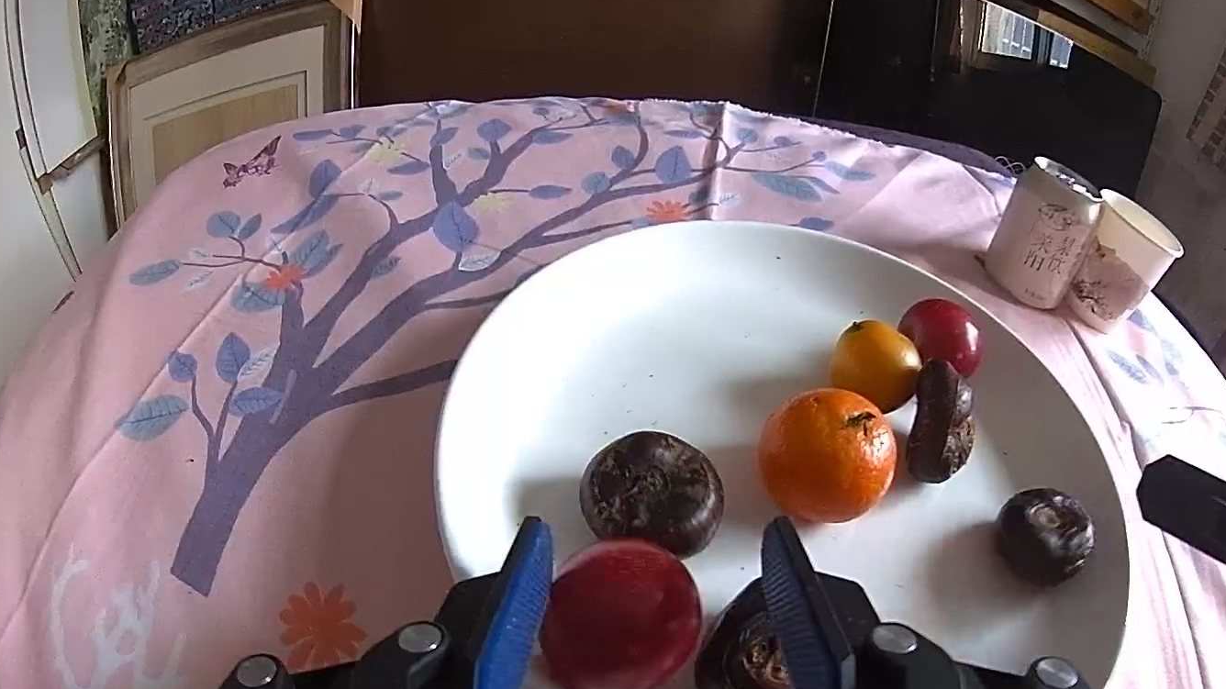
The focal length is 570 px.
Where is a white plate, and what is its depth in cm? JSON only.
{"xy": [686, 329], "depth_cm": 24.3}
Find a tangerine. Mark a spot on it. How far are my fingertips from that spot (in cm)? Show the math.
Where the fingertips would meet: pixel (653, 540), depth ~ 13.1 cm
Tangerine: pixel (829, 449), depth ~ 16.3 cm
Forward = object depth - fingertip depth = 16.3 - 13.1 = 3.2 cm
Right of the fingertips ~ 5.2 cm
Down from the fingertips ~ -1.8 cm
Distance = sqrt(forward**2 + right**2 + down**2) = sqrt(3.2**2 + 5.2**2 + (-1.8)**2) = 6.4 cm
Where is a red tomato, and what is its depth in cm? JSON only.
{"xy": [619, 627], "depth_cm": 11.0}
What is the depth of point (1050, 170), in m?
0.28
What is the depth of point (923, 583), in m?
0.17
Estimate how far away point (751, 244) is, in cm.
26.6
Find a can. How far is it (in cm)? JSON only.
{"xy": [1048, 221], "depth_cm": 27.6}
